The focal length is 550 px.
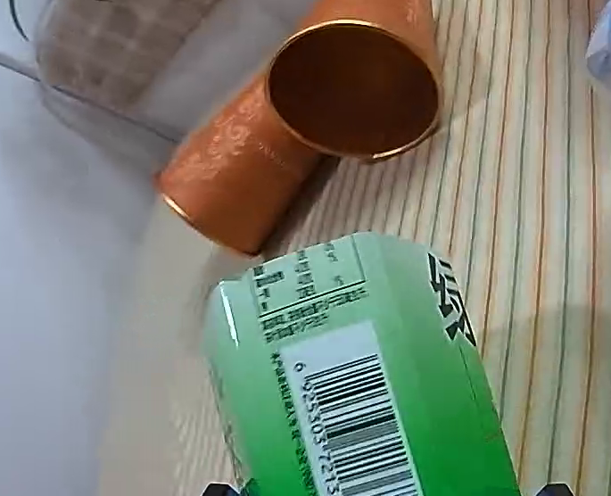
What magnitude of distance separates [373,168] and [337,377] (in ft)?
0.55

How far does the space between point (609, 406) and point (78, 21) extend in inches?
20.74

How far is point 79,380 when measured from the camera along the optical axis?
20.32 inches

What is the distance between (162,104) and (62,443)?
36.6cm

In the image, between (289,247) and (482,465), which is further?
(289,247)

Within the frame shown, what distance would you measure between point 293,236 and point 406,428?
0.660 ft

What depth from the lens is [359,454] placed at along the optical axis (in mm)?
90

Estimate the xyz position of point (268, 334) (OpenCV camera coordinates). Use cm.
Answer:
(-0.7, 1.6, 10.3)

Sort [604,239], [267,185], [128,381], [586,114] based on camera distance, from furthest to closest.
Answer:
[128,381] > [267,185] > [586,114] > [604,239]

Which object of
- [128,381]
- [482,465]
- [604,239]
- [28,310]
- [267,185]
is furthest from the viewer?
[28,310]

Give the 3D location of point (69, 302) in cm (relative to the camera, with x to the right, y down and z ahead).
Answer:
(-24.6, 4.7, 53.1)

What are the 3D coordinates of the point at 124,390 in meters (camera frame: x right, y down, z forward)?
(-0.153, 0.112, 0.429)

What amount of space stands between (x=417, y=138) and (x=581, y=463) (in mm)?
151

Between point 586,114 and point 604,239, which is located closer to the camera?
point 604,239

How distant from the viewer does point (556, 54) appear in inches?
7.34

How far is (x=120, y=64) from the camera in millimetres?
521

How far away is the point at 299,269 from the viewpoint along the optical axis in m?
0.11

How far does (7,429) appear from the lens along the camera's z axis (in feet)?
1.50

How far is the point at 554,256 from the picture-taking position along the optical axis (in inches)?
6.05

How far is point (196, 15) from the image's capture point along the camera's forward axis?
45.5 centimetres

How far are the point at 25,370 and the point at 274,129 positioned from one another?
384 mm

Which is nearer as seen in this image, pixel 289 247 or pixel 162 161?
pixel 289 247

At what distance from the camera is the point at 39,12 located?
0.56 meters
